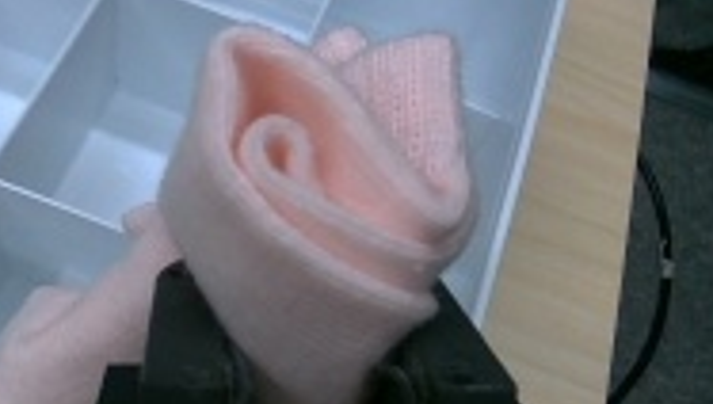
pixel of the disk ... No disk in view
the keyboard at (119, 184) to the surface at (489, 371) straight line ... Can't see any keyboard
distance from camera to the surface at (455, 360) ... 3 inches
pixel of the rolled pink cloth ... (329, 196)
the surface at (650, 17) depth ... 15 inches
